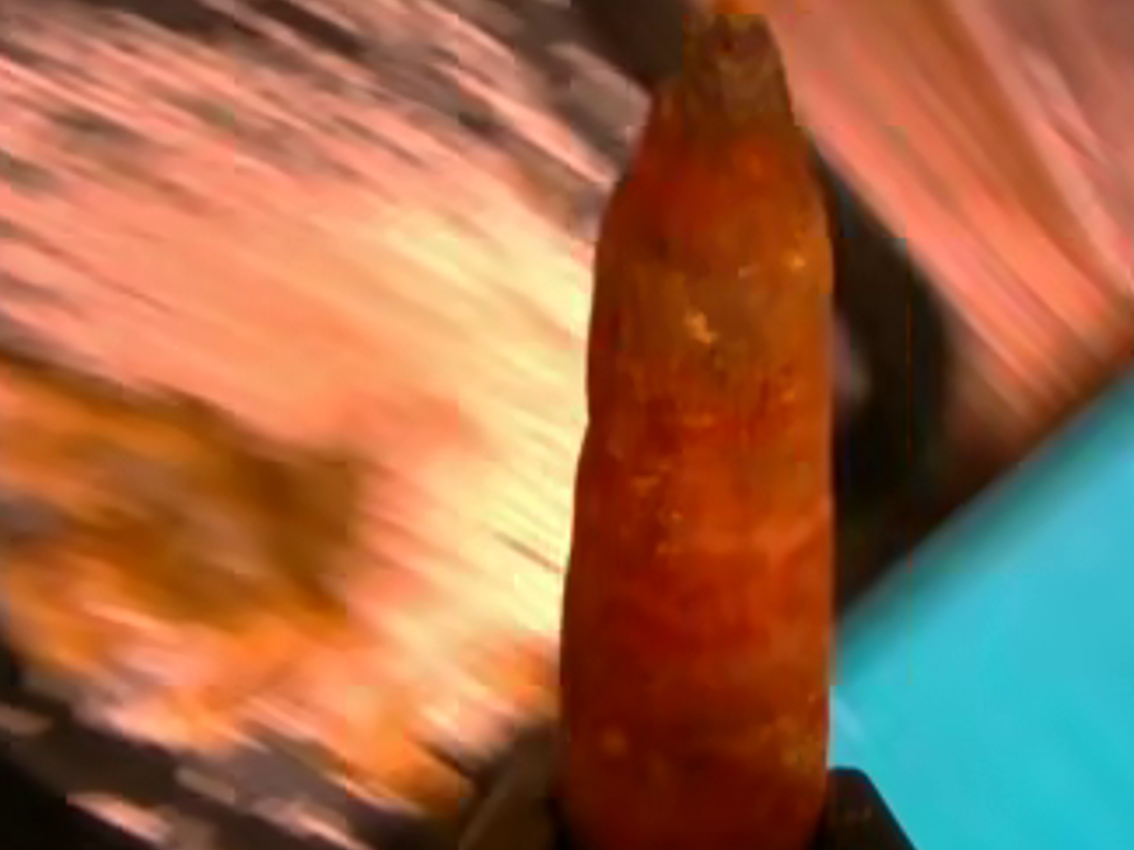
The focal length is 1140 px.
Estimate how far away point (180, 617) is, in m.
0.201
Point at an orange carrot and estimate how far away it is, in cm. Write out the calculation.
Location: (694, 645)
Opposite edges: (575, 505), (831, 505)
Size in pixels = 831 - 575 = 256 px
True size: about 1.8 cm
Depth = focal length * true size / size in pixels = 1140 * 1.8 / 256 = 8.0 cm
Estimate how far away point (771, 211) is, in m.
0.075
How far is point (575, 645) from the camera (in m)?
0.081
